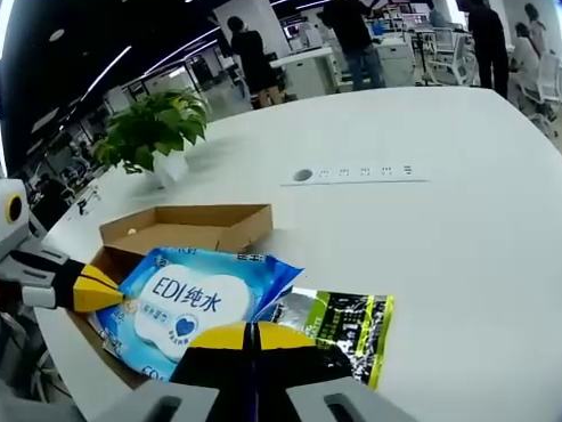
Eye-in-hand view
(1) Camera distance of the potted plant at column 151, row 130?
Solution: Roughly 0.571 m from the viewpoint.
(2) Tell me how much more distant the cardboard box at column 188, row 225 is than the white bench at column 456, row 244.
Solution: by 0.199 m
(3) Can you tell how far the pack at column 188, row 307 is from the camera?
Solution: Close to 0.150 m.
(4) Find the depth of the surface at column 368, row 269.
Solution: Somewhere near 0.282 m.
(5) does the surface at column 196, row 83 sit closer to the lens than the surface at column 440, row 232 does
True or false?
Solution: false
